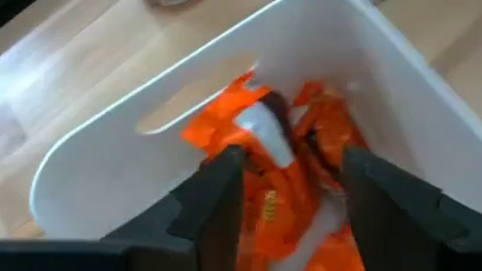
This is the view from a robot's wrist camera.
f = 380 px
Which side of the image is free of the white bin @ (433, 133), right or left? Left.
Is a leftward sweep from the image centre the one that risks meeting the white bin @ (433, 133)? No.
